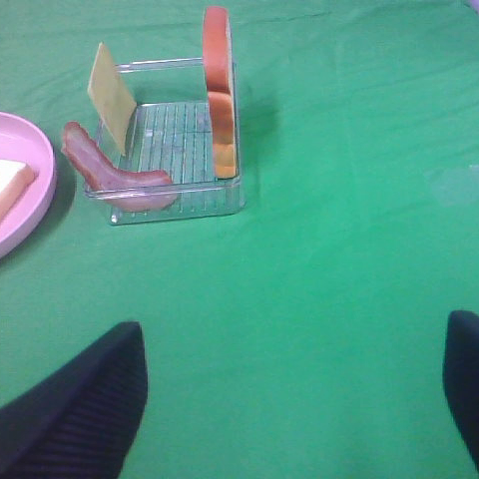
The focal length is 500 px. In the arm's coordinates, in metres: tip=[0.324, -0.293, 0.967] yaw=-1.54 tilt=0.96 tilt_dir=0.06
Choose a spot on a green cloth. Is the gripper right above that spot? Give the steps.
Green cloth: at (413, 194)
Where the gripper would land: below the image
Offset right in the image: about 0.118 m
Offset up in the image: about 0.242 m
Image right, in the arm's axes = (cos(yaw), sin(yaw)) = (cos(-1.54), sin(-1.54)) = (0.031, -1.000)
Image up, in the arm's axes = (-sin(yaw), cos(yaw)) = (1.000, 0.031)
Move = offset right * image right + offset up * image up = 0.118 * (0.031, -1.000) + 0.242 * (1.000, 0.031) = (0.246, -0.110) m
New position = tip + move = (0.324, -0.293) + (0.246, -0.110) = (0.570, -0.403) m
Length of the move = sqrt(0.246^2 + (-0.110)^2) = 0.269 m
Lined up (within 0.02 m)? 0.269 >= 0.02, so no
